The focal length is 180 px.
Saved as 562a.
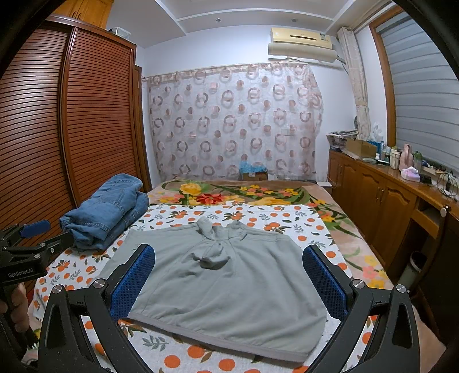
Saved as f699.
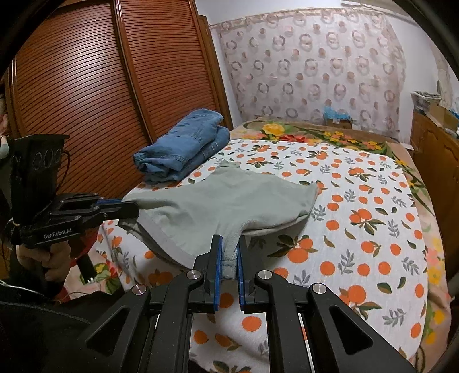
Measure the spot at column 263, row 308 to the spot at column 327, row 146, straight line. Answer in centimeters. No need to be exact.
~52 centimeters.
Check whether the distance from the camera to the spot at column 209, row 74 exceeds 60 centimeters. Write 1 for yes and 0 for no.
1
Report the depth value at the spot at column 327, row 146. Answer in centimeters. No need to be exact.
~46 centimeters.
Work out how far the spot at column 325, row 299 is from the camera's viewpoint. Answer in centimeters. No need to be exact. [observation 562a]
~7 centimeters.
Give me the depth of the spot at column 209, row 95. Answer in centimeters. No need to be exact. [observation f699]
~120 centimeters.
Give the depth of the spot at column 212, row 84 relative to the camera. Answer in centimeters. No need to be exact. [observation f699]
~120 centimeters.
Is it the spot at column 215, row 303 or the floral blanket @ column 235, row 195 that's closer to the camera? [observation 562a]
The spot at column 215, row 303.
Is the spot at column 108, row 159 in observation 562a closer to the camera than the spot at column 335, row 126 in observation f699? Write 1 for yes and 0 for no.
1
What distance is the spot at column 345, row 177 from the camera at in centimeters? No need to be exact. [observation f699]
~34 centimeters.
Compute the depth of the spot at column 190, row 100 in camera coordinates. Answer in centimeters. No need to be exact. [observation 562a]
~195 centimeters.
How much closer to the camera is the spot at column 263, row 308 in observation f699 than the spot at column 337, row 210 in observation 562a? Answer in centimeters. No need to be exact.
93 centimeters.
